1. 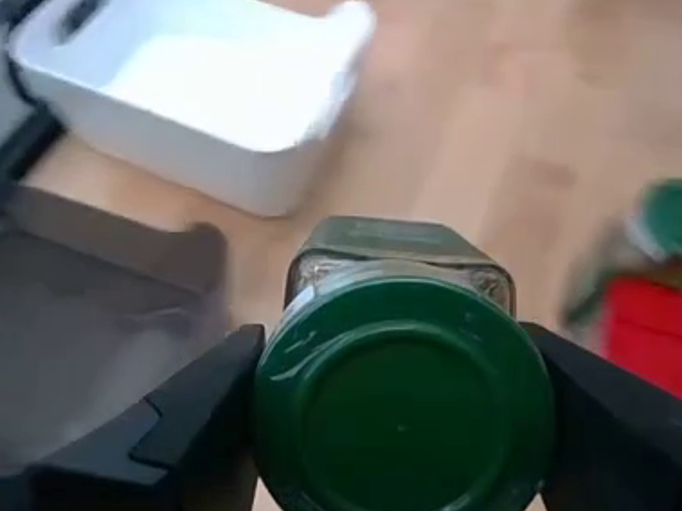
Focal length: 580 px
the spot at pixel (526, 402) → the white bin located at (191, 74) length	42.1 centimetres
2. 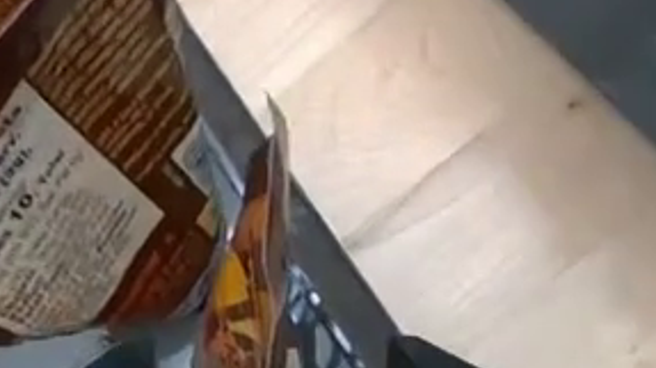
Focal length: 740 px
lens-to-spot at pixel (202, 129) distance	16.8 centimetres
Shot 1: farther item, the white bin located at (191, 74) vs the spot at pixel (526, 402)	The white bin located at (191, 74)
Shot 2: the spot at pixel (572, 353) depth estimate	22.3 centimetres
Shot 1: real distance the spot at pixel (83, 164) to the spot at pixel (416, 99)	24.7 centimetres
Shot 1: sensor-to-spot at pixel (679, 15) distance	50.4 centimetres
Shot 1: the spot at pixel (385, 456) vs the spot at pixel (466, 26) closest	The spot at pixel (385, 456)
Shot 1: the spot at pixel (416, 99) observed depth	44.5 centimetres
